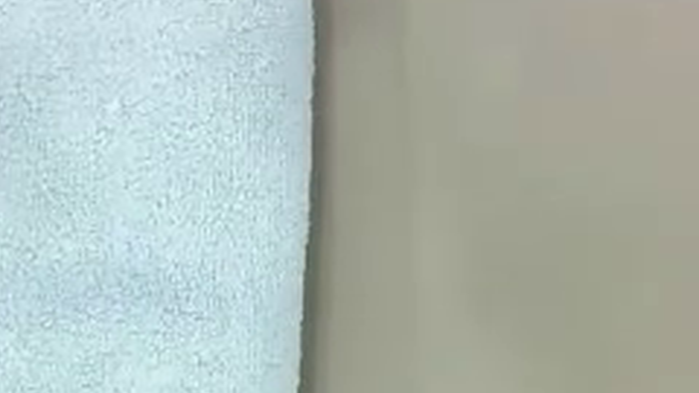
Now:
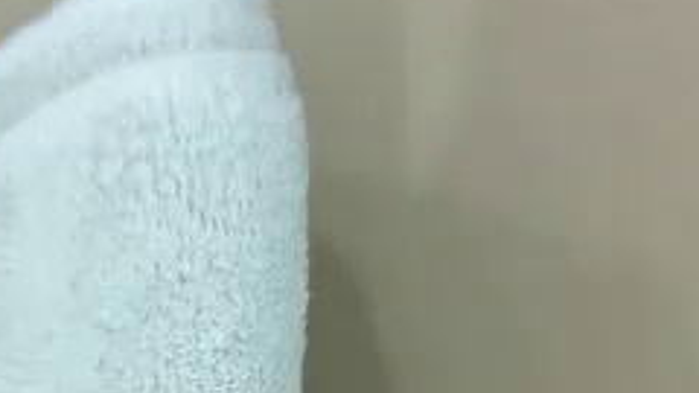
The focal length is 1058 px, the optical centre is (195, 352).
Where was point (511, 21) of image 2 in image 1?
out of view
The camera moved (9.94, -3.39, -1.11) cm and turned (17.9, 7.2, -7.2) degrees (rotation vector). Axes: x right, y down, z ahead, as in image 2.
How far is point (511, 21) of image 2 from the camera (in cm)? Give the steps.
Match in image 1: out of view, so can't triangulate
Depth ≈ 27.7 cm
